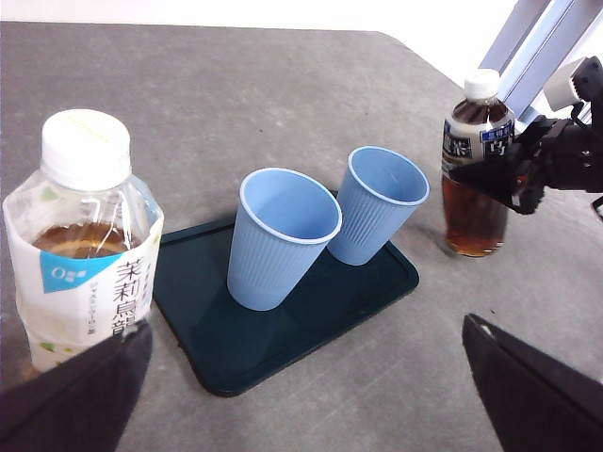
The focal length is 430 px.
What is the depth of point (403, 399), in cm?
37.3
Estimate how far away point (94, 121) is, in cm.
16.6
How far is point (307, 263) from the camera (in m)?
0.34
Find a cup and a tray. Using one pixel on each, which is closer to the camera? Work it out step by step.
Cup: at (383, 185), depth ≈ 45.2 cm
Tray: at (236, 346), depth ≈ 35.3 cm
Depths: 35.3 < 45.2
Closer: tray
